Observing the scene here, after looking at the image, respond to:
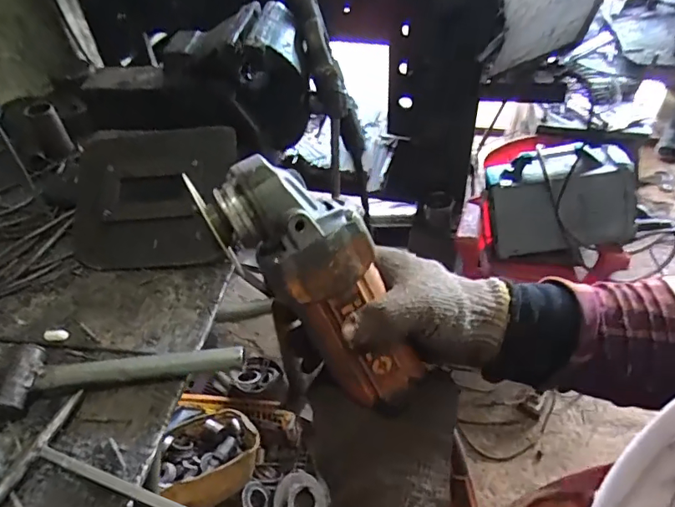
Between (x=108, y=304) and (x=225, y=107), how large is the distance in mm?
291

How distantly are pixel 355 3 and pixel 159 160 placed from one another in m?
0.79

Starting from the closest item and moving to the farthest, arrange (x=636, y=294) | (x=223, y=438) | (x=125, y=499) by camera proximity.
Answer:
1. (x=636, y=294)
2. (x=125, y=499)
3. (x=223, y=438)

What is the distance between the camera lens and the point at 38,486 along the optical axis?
17.45 inches

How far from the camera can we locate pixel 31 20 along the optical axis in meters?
1.36

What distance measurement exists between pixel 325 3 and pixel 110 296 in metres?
1.01

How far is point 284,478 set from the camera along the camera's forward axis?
122.2 cm

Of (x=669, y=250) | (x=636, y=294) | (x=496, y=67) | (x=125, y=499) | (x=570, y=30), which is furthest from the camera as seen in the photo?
(x=669, y=250)

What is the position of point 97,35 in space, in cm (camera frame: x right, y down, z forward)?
(-73.4, -66.5, 151.2)

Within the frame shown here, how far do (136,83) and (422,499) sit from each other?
25.52 inches

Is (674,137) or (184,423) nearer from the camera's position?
(184,423)

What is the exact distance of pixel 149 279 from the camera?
2.009ft

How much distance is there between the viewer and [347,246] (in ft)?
0.99

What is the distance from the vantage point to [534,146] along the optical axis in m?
1.40

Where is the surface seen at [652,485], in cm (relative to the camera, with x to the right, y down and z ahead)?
(14.1, 10.4, 22.1)

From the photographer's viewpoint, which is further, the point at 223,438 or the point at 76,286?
the point at 223,438

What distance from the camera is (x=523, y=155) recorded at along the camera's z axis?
54.45 inches

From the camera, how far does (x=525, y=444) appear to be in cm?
131.2

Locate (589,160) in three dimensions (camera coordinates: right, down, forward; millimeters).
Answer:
(666, -246, 1308)

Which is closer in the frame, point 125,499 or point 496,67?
point 125,499

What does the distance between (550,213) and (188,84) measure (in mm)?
1075

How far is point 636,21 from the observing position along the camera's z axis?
3.884ft

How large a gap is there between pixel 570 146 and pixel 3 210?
1284 millimetres
